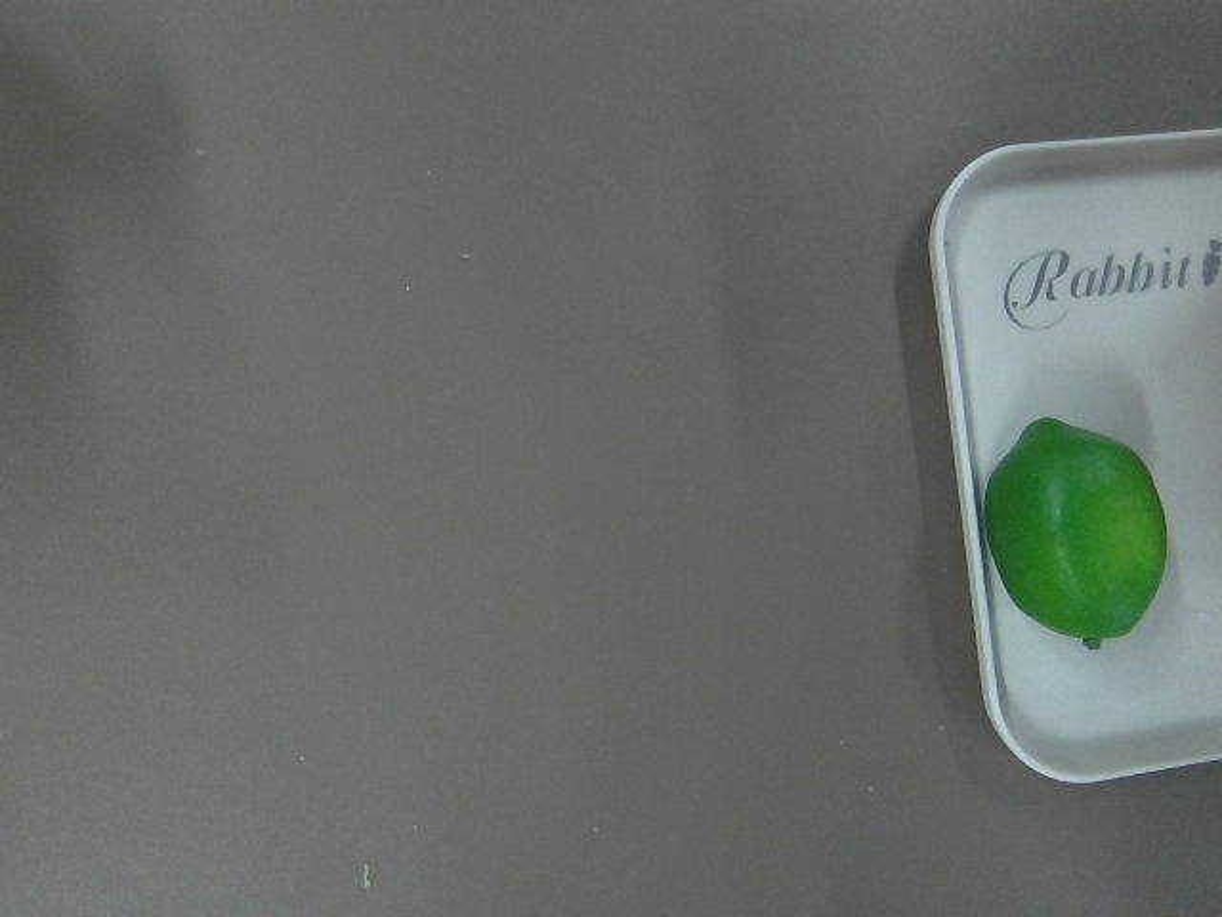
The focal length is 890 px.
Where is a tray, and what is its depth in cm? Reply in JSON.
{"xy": [965, 381], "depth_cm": 31.3}
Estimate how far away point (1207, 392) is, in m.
0.32
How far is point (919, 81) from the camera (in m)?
0.31
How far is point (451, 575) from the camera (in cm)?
29.6
